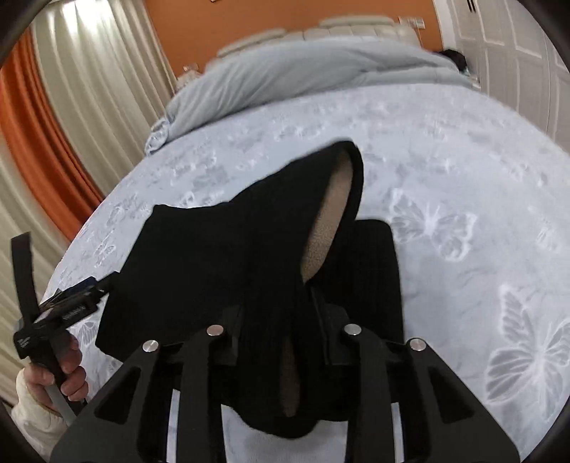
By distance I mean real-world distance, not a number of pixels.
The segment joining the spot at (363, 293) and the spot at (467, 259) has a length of 121mm.
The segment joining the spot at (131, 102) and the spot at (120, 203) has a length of 1514mm.
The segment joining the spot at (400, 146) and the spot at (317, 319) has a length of 357mm.
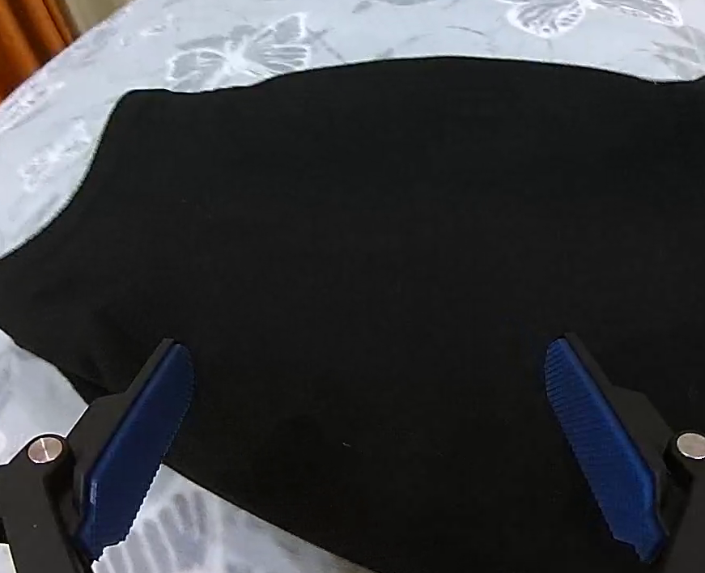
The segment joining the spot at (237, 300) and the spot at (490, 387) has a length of 92mm.
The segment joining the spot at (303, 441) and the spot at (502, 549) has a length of 65mm.
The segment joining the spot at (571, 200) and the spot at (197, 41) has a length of 345mm.
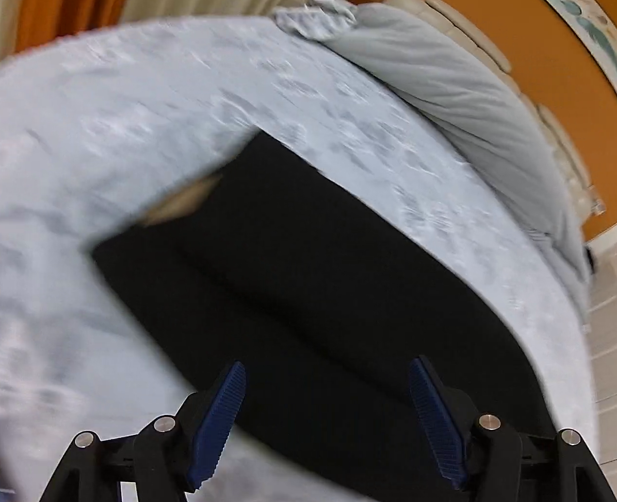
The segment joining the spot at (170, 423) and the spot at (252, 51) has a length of 532mm.
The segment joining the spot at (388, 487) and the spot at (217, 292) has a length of 189mm.
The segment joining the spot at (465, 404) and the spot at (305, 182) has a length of 252mm.
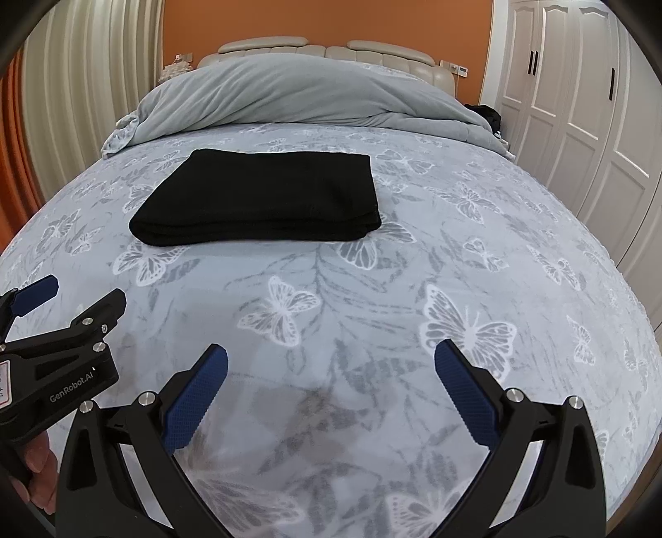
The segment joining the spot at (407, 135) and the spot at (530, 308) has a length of 768mm.
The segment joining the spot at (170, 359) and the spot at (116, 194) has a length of 447mm.
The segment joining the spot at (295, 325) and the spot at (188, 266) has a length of 142mm.
